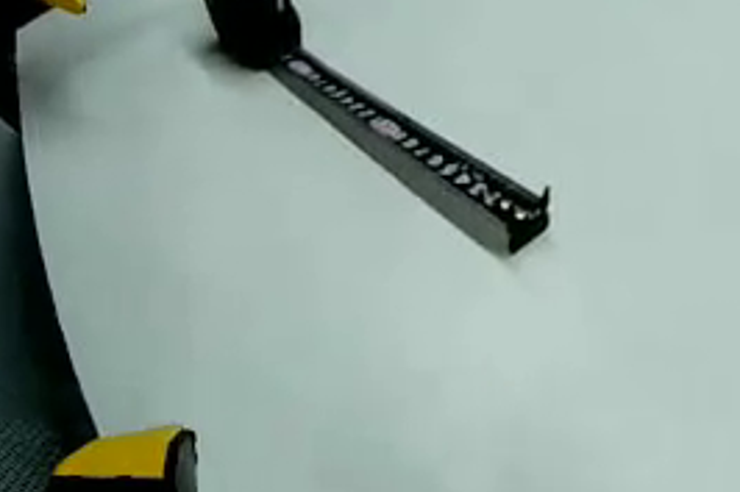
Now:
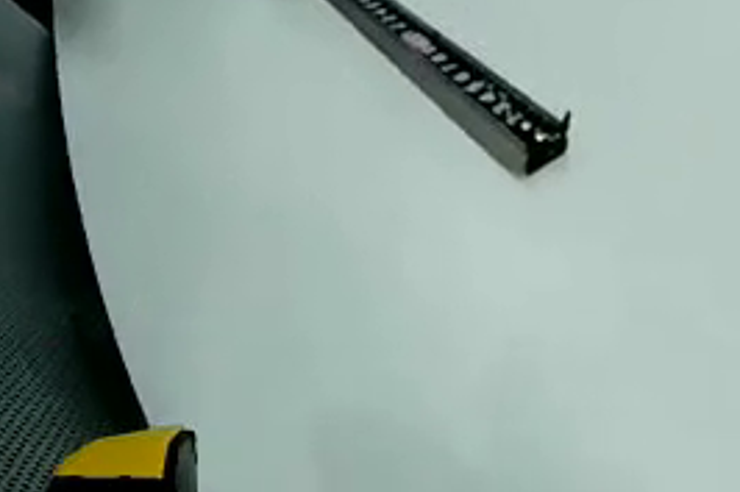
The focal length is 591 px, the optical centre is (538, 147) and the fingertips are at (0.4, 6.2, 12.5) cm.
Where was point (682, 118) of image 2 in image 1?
[660, 181]
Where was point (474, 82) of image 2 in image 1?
[448, 164]
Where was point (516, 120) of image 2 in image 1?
[494, 200]
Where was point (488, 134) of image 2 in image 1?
[466, 216]
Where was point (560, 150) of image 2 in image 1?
[542, 227]
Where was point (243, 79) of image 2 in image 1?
[213, 173]
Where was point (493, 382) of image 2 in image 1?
[490, 442]
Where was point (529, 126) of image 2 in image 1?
[509, 205]
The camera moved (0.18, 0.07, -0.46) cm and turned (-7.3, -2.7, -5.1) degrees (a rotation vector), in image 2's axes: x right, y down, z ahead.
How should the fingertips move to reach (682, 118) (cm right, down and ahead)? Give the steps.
Same point in image 1: (660, 181)
Lens distortion: small
Without the rotation = (660, 181) rotated by (7.3, 2.7, 5.1) degrees = (689, 118)
Shift in x = 689 - 682 = 7 px, too small to triangulate
Depth: about 28.4 cm
Right of the camera: about 7.1 cm
Down from the camera: about -1.4 cm
Offset = (right, down, depth) - fingertips = (7.1, -1.4, 28.4) - (0.4, 6.2, 12.5) = (6.7, -7.6, 15.9) cm
Between the fingers? no
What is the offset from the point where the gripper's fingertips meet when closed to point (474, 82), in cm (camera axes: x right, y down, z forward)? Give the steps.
Same point in image 1: (448, 164)
Lens distortion: small
Without the rotation = (448, 164) rotated by (7.3, 2.7, 5.1) degrees = (478, 82)
Shift in x = 478 - 474 = 4 px, too small to triangulate
Depth: about 28.6 cm
Right of the camera = (x - centre x) * depth / focal length = (474 - 538) * 28.6 / 591 = -3.1 cm
Down from the camera = (y - centre y) * depth / focal length = (82 - 147) * 28.6 / 591 = -3.1 cm
Offset = (right, down, depth) - fingertips = (-3.1, -3.1, 28.6) - (0.4, 6.2, 12.5) = (-3.5, -9.3, 16.1) cm
Between the fingers? no
